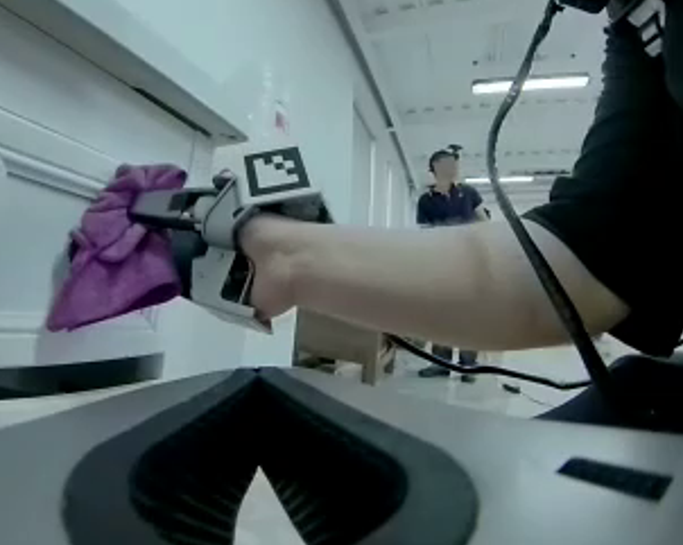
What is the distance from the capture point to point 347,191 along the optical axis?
283.7 centimetres

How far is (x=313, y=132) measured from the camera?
2106 millimetres

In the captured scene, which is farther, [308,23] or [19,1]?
[308,23]

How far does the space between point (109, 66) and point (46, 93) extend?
82 millimetres

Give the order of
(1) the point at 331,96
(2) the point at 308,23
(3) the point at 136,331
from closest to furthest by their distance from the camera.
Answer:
1. (3) the point at 136,331
2. (2) the point at 308,23
3. (1) the point at 331,96

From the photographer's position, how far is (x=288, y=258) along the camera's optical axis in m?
0.267

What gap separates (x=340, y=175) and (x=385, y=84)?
1593 millimetres

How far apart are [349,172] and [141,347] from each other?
8.960 ft

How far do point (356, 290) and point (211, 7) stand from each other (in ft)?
4.619

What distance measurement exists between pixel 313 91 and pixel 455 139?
328.4cm

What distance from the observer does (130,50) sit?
9.67 inches

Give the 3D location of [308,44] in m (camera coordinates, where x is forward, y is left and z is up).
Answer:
(1.976, 0.158, 1.530)

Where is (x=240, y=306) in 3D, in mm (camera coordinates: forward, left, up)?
(269, 80, -29)

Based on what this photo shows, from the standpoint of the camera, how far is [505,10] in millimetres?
2253

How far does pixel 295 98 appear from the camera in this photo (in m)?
1.819

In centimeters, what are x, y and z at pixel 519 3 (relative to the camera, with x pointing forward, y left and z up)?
(221.2, -158.4, 205.5)

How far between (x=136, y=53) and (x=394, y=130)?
4389 mm

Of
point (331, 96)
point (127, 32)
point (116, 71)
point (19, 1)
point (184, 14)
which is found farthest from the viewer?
point (331, 96)

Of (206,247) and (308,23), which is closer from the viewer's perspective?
(206,247)

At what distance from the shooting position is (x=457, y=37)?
9.256 ft

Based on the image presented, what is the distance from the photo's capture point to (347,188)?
2.875 meters

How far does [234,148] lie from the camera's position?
3.488 feet
